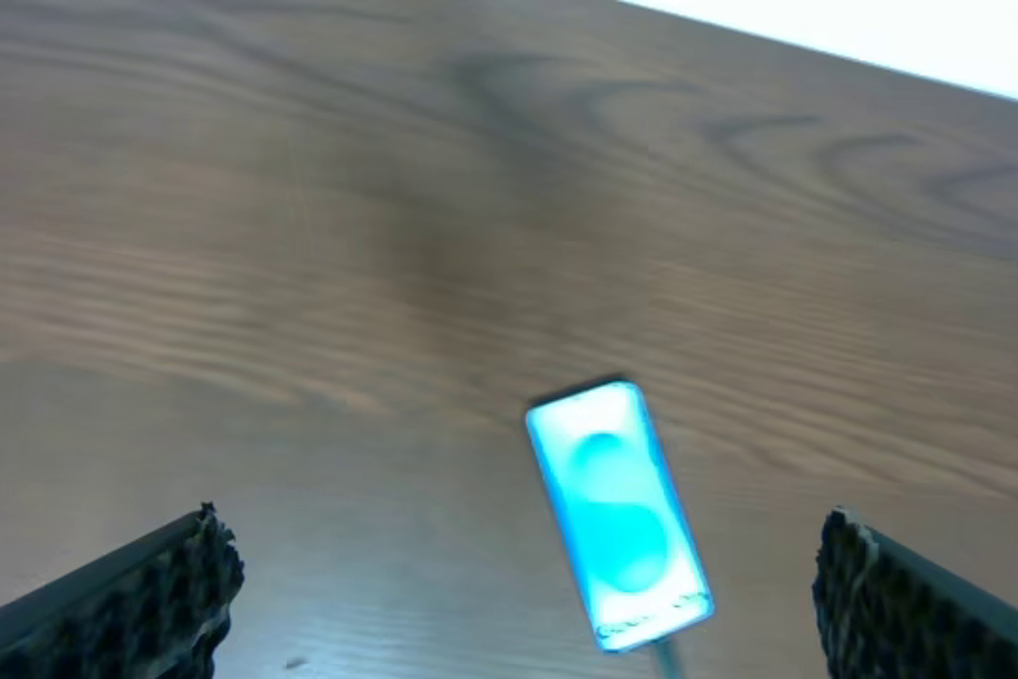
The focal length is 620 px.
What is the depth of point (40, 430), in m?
0.35
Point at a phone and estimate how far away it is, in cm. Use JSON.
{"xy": [630, 546], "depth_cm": 38.3}
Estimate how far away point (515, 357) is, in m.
0.41
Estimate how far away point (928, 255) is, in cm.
49.2
